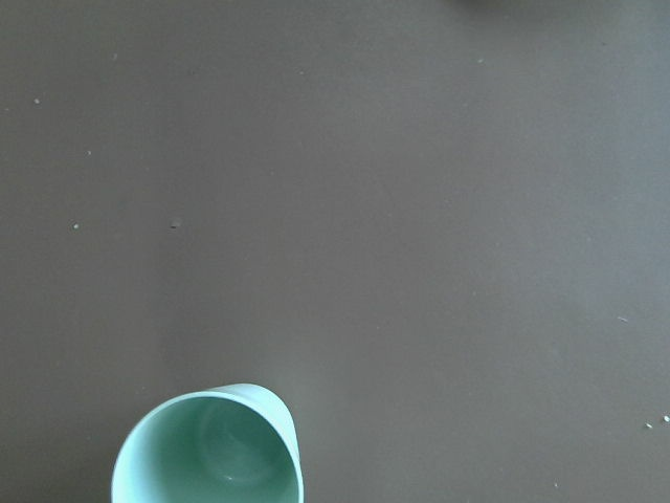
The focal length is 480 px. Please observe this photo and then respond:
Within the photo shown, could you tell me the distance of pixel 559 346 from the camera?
28.1cm

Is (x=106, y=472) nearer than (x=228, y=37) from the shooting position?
Yes

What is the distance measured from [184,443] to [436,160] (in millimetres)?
212

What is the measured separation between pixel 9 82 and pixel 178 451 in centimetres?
24.1

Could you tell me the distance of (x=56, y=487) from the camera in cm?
27.1

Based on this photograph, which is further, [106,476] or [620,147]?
[620,147]

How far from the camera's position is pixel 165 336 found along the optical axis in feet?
0.918

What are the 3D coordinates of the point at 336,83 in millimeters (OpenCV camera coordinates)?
(0, -101, 295)

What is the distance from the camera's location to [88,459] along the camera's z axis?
273 mm

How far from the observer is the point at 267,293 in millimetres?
282

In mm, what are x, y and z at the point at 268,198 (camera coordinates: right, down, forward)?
(-40, -31, 288)

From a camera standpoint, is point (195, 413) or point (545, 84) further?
point (545, 84)

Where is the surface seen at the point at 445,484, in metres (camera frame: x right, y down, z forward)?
(0.062, 0.132, 0.273)

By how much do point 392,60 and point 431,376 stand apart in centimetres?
19.1

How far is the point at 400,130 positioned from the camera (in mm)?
292

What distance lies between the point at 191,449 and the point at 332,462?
0.257ft

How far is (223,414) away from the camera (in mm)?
270

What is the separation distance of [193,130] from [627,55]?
0.271 meters

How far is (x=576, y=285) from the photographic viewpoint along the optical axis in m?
0.284

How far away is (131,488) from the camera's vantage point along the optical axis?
0.653 ft

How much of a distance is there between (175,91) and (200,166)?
1.93 inches
